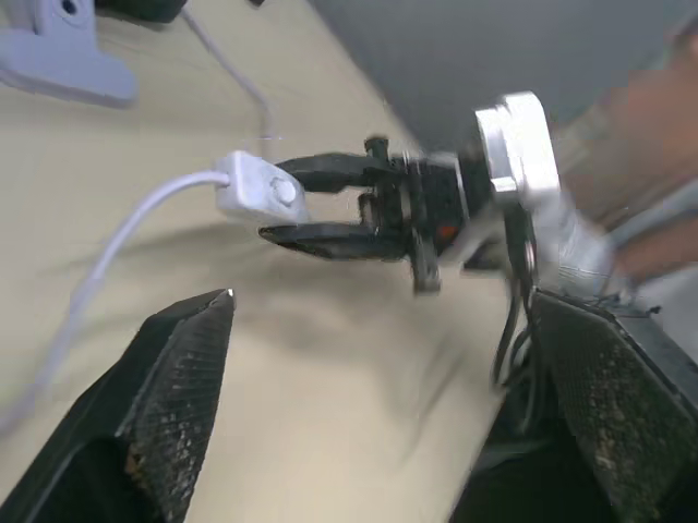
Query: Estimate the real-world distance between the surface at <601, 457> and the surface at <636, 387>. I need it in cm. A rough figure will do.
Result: 2 cm
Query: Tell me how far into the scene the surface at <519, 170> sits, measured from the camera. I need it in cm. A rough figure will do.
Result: 19 cm
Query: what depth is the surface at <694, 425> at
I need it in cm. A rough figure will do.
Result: 6 cm
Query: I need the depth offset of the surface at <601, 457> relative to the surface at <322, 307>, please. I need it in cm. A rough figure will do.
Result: -20 cm
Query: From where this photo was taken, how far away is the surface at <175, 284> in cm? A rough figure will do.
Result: 21 cm
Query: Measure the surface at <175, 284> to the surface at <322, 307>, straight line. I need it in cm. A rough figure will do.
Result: 9 cm
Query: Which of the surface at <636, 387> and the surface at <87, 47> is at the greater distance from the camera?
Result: the surface at <87, 47>
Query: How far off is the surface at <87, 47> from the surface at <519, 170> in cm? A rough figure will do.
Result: 25 cm
